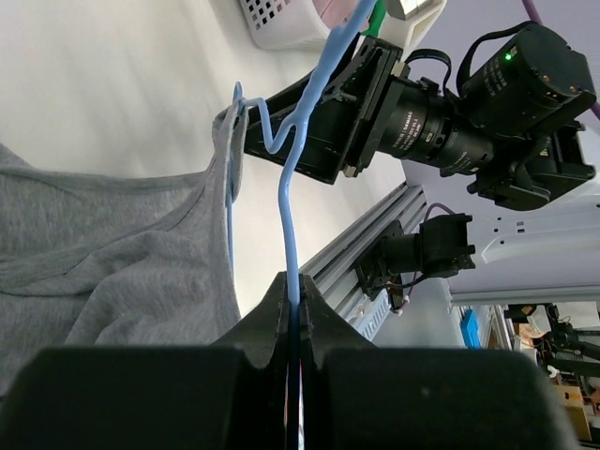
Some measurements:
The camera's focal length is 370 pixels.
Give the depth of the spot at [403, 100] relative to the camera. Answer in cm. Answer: 26.1 cm
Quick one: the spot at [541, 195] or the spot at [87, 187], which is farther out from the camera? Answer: the spot at [541, 195]
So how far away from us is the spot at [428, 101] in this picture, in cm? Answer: 27.0 cm
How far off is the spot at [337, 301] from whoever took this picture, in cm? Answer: 49.5 cm
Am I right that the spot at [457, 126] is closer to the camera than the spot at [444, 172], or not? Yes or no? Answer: yes
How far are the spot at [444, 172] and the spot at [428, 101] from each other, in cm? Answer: 7.2 cm
